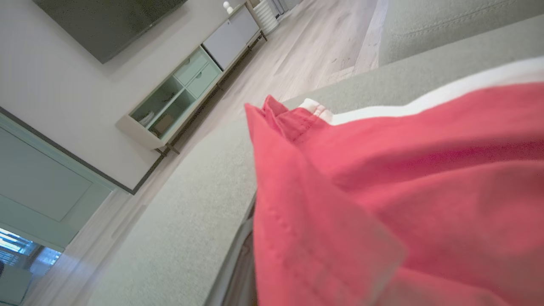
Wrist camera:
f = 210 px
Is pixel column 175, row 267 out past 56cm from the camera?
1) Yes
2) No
2

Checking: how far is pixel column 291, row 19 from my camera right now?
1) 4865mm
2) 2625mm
2

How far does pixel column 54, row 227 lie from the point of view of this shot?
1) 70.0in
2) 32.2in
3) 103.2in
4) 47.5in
1

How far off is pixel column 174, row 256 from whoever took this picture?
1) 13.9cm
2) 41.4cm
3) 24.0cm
3

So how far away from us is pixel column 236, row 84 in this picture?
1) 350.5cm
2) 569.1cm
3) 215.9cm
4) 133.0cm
3

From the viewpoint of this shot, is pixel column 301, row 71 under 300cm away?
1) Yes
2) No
1

